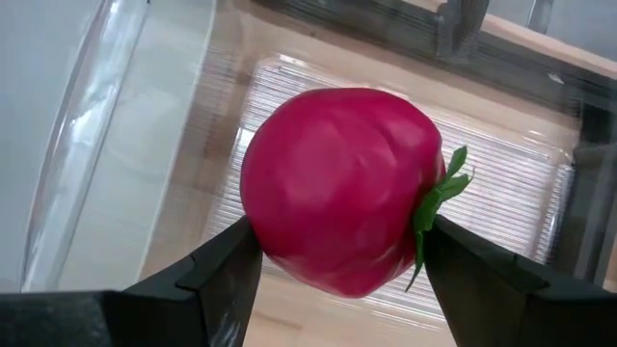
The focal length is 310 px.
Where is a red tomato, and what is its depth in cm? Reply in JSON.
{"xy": [339, 188], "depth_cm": 7.7}
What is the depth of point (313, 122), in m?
0.08
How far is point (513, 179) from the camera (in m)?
0.19
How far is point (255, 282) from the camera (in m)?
0.10
